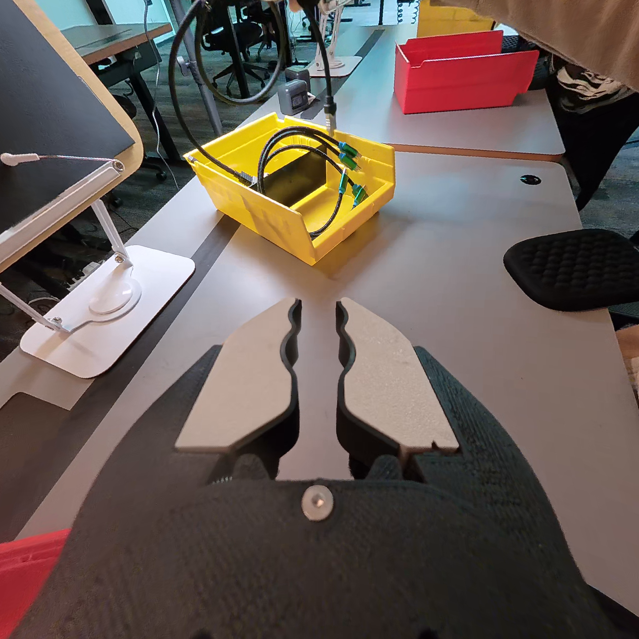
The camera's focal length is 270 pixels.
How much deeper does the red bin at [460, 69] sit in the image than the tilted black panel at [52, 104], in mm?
roughly 324 millimeters

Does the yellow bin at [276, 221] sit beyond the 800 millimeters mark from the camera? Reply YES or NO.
NO

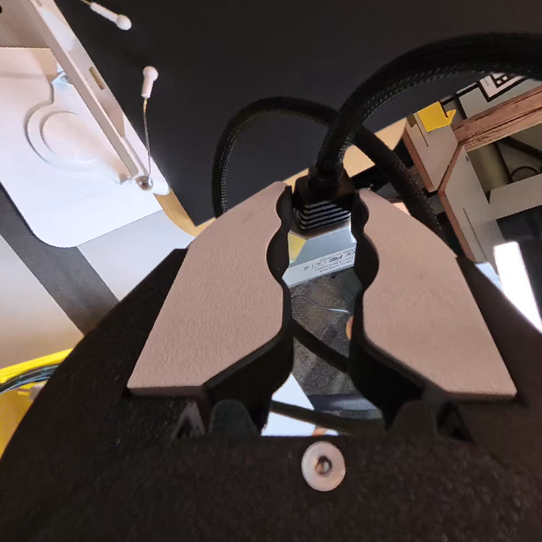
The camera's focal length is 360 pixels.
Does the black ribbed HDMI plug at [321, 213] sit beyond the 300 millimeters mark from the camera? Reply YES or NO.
NO

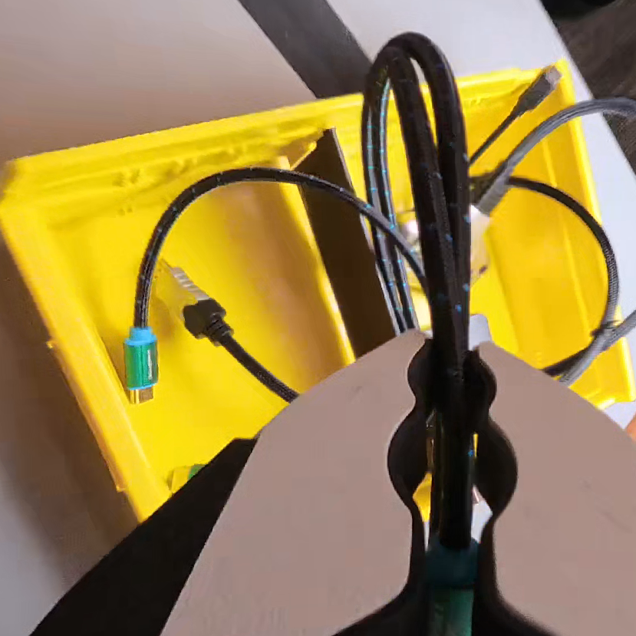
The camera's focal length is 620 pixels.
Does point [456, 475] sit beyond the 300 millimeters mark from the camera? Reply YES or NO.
NO

